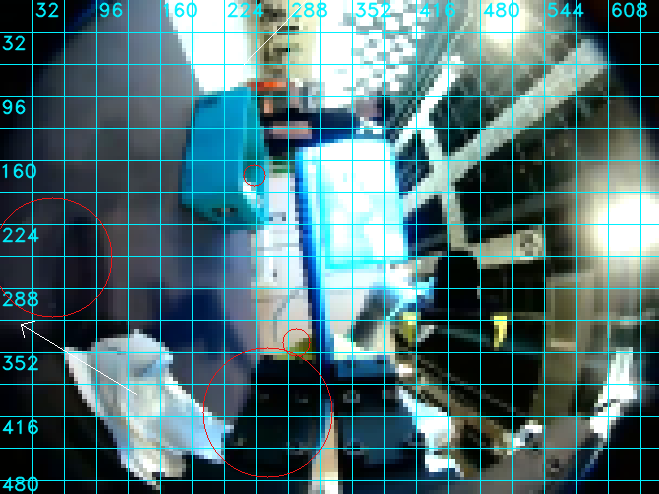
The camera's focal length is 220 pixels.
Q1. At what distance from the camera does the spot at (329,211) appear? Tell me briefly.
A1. Looks like 1.58 m.

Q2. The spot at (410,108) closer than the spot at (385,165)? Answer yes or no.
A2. No

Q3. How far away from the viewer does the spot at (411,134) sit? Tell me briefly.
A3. 6.08 m from the camera.

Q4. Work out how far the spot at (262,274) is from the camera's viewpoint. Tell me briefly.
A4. Around 1.87 m.

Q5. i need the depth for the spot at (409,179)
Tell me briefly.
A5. 6.78 m.

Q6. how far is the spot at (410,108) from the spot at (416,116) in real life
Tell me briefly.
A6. About 0.65 m.

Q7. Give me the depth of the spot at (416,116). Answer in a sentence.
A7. That's 5.52 m.

